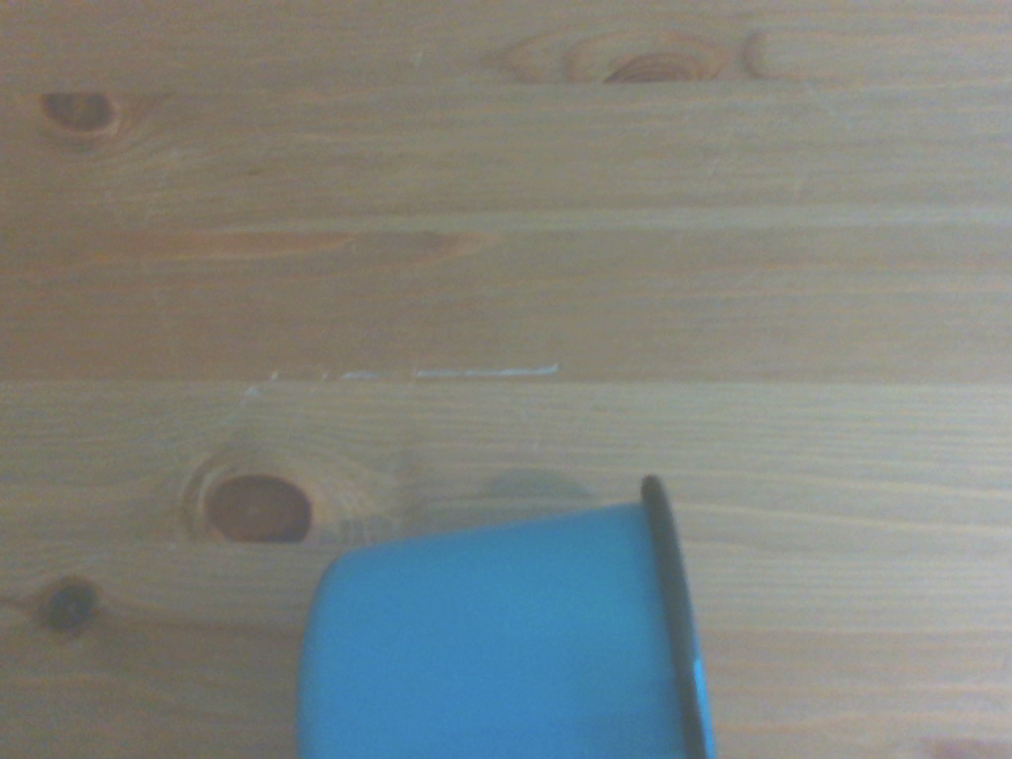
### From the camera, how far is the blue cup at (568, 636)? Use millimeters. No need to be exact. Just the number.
187

